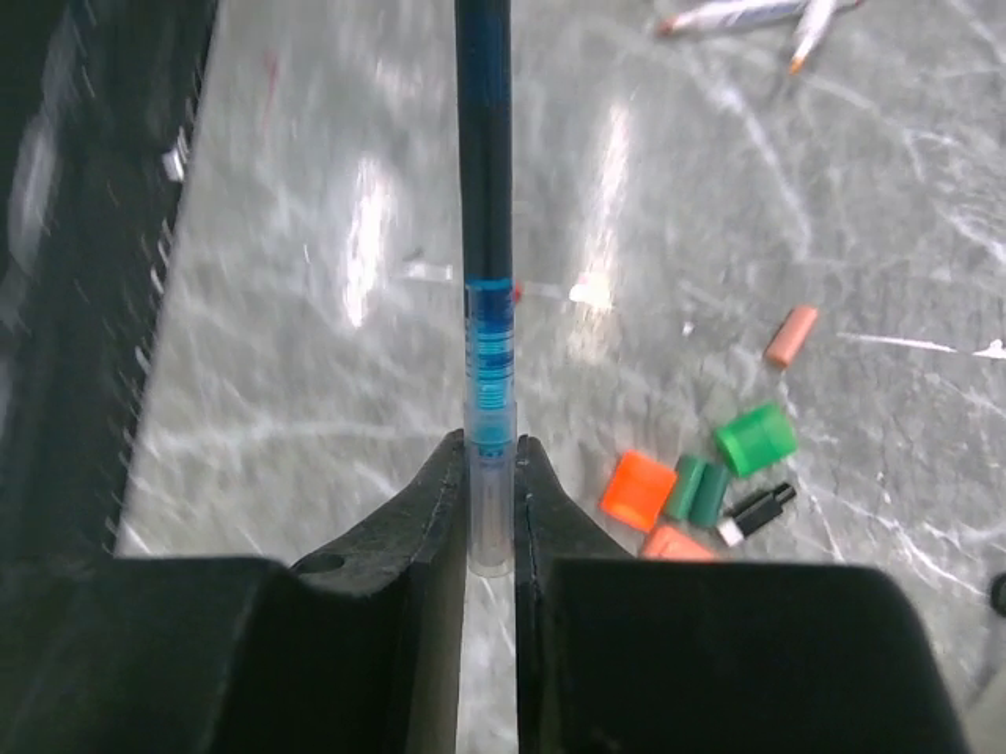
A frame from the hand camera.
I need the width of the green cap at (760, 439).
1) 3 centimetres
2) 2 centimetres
1
